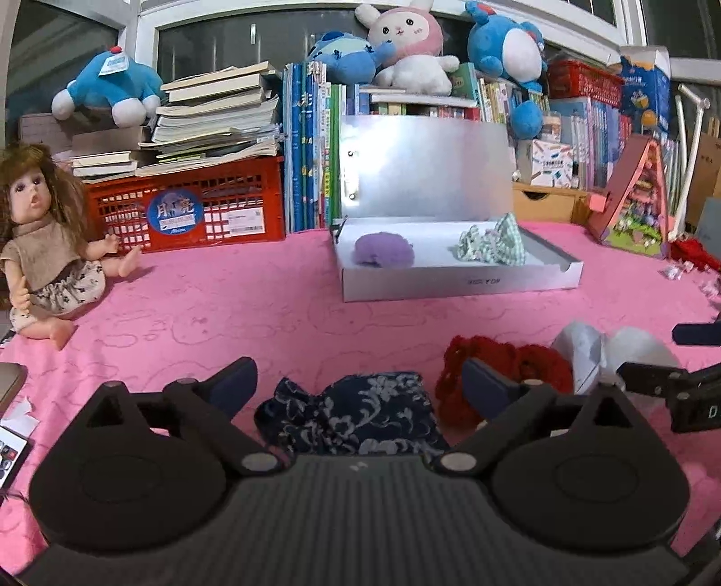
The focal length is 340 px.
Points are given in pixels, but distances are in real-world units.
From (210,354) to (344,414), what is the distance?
0.15 metres

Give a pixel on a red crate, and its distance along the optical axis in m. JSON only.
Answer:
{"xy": [189, 212], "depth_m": 0.508}

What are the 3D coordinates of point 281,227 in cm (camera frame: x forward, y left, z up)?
(54.2, 12.9, 9.2)

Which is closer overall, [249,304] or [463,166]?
[249,304]

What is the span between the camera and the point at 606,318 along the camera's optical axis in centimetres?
30.1

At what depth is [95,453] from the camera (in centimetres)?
4.9

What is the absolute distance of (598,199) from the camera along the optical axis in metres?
0.56

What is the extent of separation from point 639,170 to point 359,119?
0.55 metres

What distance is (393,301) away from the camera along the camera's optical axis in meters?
0.34

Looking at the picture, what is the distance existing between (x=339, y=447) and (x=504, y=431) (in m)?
0.10

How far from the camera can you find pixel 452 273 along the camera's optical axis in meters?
0.34

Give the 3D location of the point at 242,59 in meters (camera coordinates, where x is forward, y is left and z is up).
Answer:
(0.689, 0.304, 0.575)

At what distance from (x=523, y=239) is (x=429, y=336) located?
1.025 feet

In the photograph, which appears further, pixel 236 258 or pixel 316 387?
pixel 236 258

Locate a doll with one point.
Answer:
(45,244)

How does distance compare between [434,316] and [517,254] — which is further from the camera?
[517,254]

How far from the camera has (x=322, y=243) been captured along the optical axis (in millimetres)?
526

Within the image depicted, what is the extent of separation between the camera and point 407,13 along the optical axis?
0.54 m

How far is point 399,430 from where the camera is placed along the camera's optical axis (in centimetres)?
15.2

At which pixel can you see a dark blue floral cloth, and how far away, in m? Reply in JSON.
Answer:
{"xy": [356, 415], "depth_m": 0.157}
